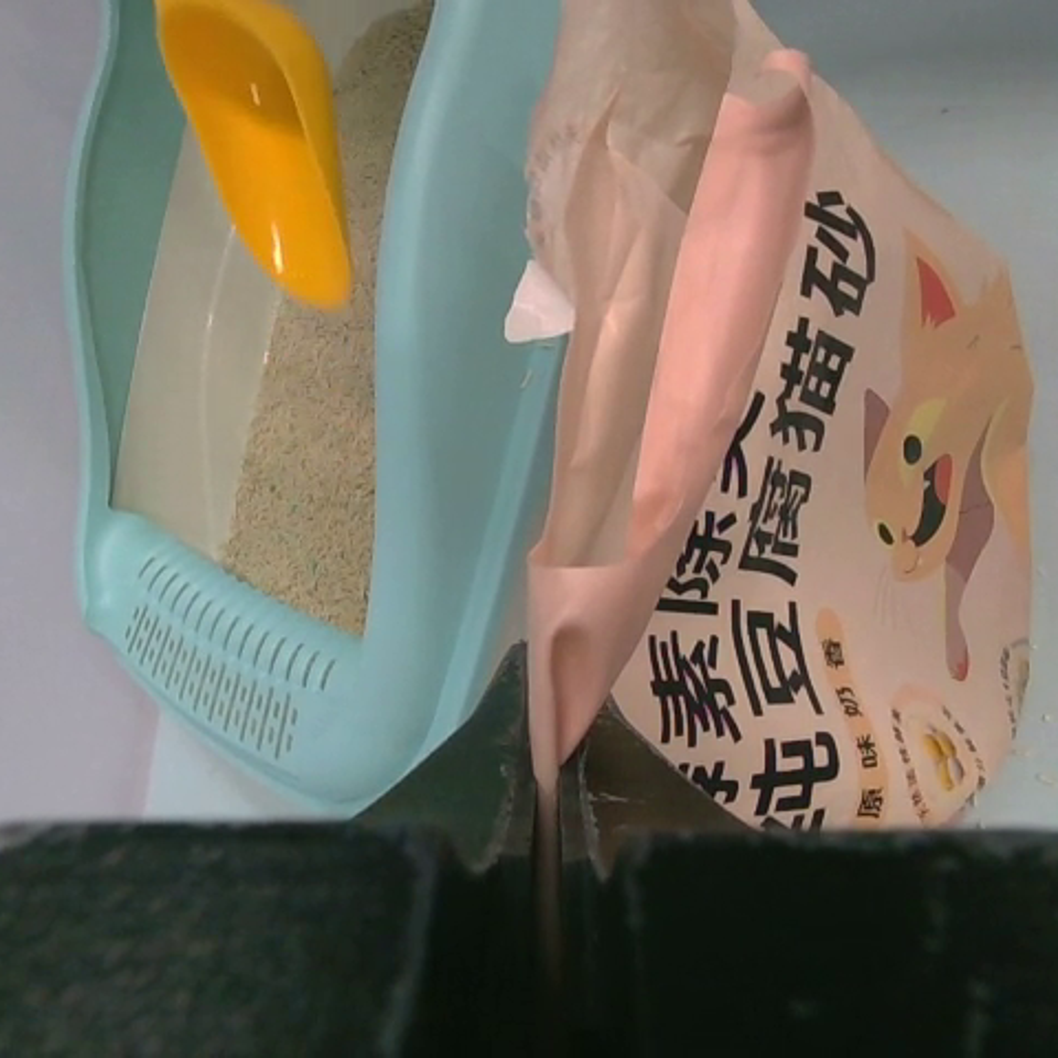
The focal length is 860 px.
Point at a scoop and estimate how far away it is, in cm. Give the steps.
Position in the image: (247, 71)
Opposite edges: (210, 169), (334, 116)
Size in pixels = √((334 - 210)² + (169 - 116)²) = 135 px
Actual size ≈ 5.4 cm
Distance = focal length · actual size / size in pixels = 860 · 5.4 / 135 = 34.4 cm
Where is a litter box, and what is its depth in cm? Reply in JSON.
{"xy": [325, 710], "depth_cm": 40.0}
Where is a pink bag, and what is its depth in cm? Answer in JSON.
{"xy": [717, 358], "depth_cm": 10.5}
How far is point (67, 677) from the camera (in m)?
0.614
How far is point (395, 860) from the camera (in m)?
0.034
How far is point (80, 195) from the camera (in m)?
0.454
